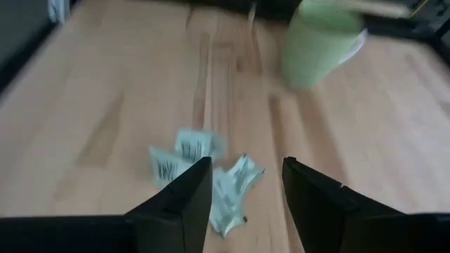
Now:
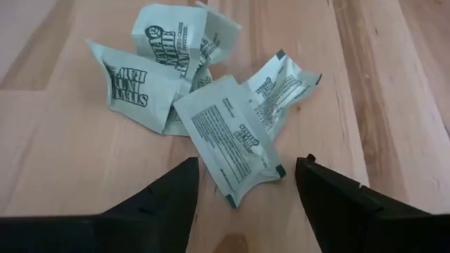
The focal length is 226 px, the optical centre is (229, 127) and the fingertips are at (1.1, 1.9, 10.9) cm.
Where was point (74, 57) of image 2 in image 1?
[123, 147]
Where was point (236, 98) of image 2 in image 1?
[223, 180]
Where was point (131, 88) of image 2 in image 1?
[168, 173]
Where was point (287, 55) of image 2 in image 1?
[247, 156]
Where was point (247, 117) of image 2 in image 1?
[229, 190]
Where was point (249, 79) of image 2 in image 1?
[230, 170]
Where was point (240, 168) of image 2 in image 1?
[225, 218]
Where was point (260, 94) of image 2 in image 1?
[235, 178]
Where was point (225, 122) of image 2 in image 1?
[218, 193]
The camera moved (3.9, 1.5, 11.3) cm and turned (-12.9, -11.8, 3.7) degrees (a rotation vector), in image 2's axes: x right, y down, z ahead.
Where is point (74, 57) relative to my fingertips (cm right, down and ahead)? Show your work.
Same point in image 1: (123, 147)
Lens distortion: small
Without the rotation = (123, 147) rotated by (12.9, 11.8, -3.7) degrees = (175, 101)
Parallax in x = 175 − 74 = 101 px
Pixels from centre = 175 − 229 = -54 px
Depth = (focal length × move right − pixels from centre × move ahead) / parallax = (226 × 3.9 − (-54) × 11.3) / 101 = (881.4 − (-610.2)) / 101 = 1491.6 / 101 = 14.8 cm
Right of the camera ≈ -10.3 cm
Down from the camera ≈ -4.6 cm
Offset = (right, down, depth) − fingertips = (-10.3, -4.6, 14.8) − (1.1, 1.9, 10.9) = (-11.4, -6.5, 3.9) cm
Is that point where the fingertips would close? no
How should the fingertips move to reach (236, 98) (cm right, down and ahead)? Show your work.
Same point in image 1: (223, 180)
Lens distortion: small
Without the rotation = (223, 180) rotated by (12.9, 11.8, -3.7) degrees = (271, 127)
Parallax in x = 271 − 236 = 35 px
Pixels from centre = 271 − 229 = 42 px
Depth = (focal length × move right − pixels from centre × move ahead) / parallax = (226 × 3.9 − 42 × 11.3) / 35 = (881.4 − 474.6) / 35 = 406.8 / 35 = 11.6 cm
Right of the camera = (x − centre x) × depth / focal length = (236 − 229) × 11.6 / 226 = 0.4 cm
Down from the camera = (y − centre y) × depth / focal length = (98 − 127) × 11.6 / 226 = -1.5 cm
Offset = (right, down, depth) − fingertips = (0.4, -1.5, 11.6) − (1.1, 1.9, 10.9) = (-0.7, -3.4, 0.7) cm
Is that point where the fingertips would close? no
